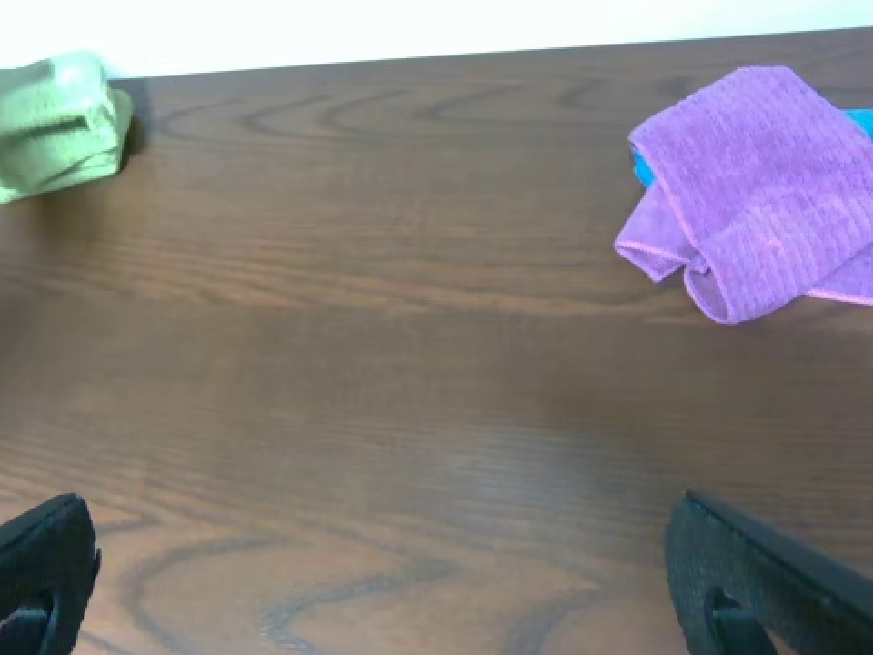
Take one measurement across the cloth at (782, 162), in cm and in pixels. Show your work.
Physical span ≈ 15.9 cm
Opposite edges: (777, 68), (790, 300)
Span in pixels = √((790 - 777)² + (300 - 68)²) = 232 px
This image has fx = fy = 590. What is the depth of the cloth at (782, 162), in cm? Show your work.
Depth = focal length · physical span / span in pixels = 590 · 15.9 / 232 = 40.4 cm
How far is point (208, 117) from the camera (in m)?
0.655
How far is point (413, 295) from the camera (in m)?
0.452
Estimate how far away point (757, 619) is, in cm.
7.9
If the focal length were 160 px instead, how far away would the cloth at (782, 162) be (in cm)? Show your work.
Depth = focal length · physical span / span in pixels = 160 · 15.9 / 232 = 11.0 cm
